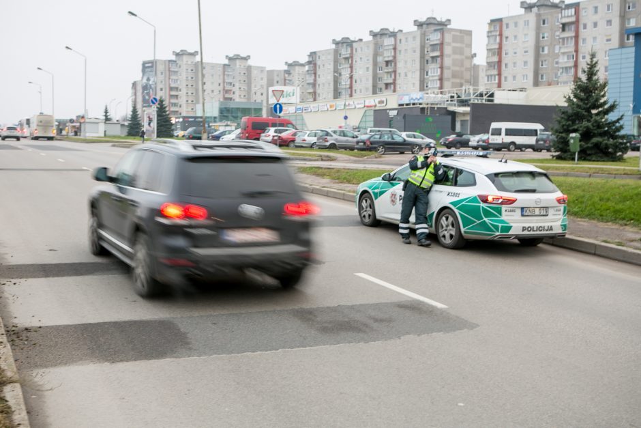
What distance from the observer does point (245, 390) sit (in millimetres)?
4742

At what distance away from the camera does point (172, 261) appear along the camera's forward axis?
6.73 metres

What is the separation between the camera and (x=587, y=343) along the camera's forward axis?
607cm

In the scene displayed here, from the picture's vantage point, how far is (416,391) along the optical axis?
4777 millimetres

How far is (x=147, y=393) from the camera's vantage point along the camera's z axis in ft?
15.4

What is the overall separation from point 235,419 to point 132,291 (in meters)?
3.68

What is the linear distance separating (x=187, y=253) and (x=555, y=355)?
131 inches

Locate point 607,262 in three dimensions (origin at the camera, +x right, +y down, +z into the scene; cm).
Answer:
(418, 71, 1058)

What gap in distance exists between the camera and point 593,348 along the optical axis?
19.5 feet

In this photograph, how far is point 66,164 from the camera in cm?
2942

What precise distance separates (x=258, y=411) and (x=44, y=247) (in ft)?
22.3

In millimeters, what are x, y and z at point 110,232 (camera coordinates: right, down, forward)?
(-2454, 215, 8492)

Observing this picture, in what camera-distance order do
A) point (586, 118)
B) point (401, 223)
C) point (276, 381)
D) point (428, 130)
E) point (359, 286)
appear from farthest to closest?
point (428, 130), point (586, 118), point (401, 223), point (359, 286), point (276, 381)

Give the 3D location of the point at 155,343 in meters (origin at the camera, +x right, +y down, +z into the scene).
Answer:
(-1.31, 1.03, 5.79)

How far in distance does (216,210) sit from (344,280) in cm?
222

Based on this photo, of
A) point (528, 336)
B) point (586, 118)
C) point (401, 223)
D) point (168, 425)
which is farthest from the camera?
point (586, 118)

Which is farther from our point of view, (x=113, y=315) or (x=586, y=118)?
(x=586, y=118)

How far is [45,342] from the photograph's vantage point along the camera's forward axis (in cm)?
576

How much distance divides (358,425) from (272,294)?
141 inches

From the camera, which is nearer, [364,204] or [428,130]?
[364,204]

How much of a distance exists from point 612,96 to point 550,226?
6676cm

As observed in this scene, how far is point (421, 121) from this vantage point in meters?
78.9

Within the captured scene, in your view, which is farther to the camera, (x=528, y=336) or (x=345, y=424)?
(x=528, y=336)
